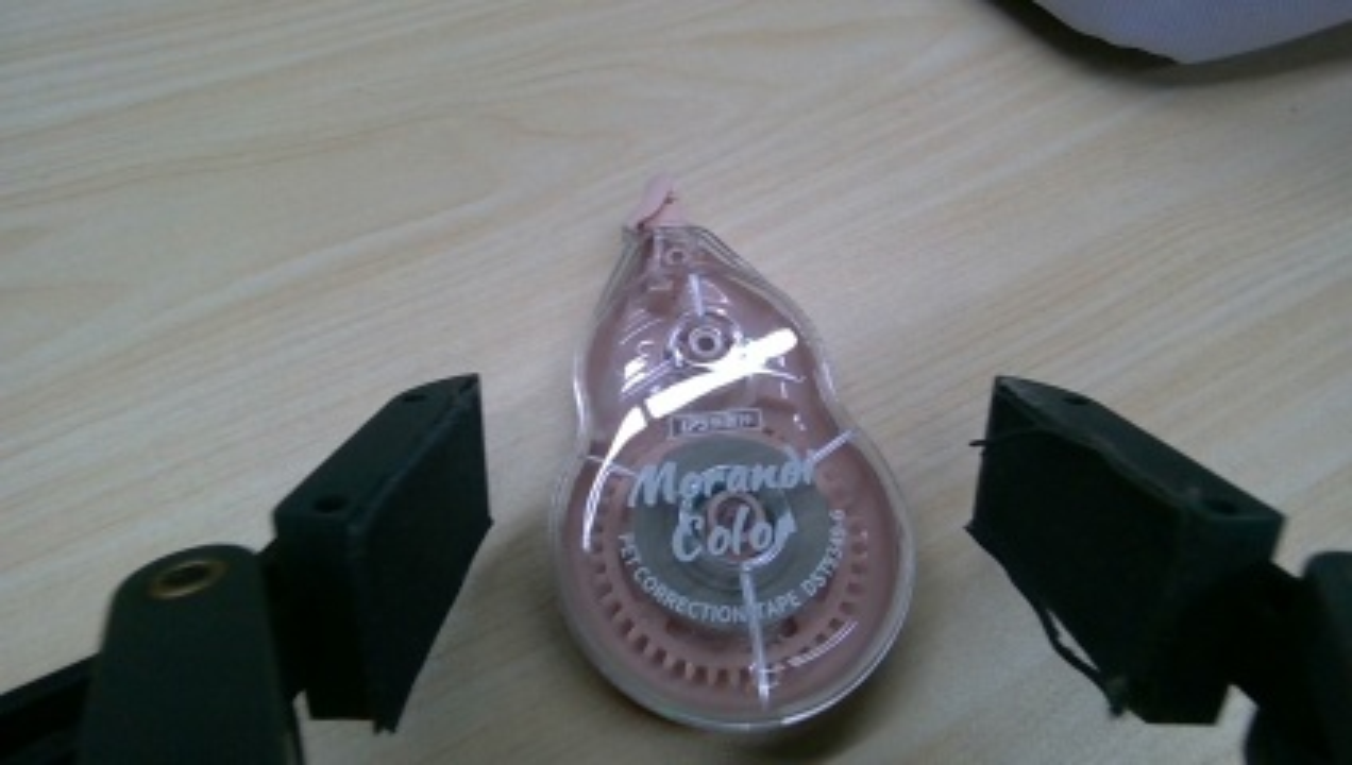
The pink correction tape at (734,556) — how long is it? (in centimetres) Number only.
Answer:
7.1
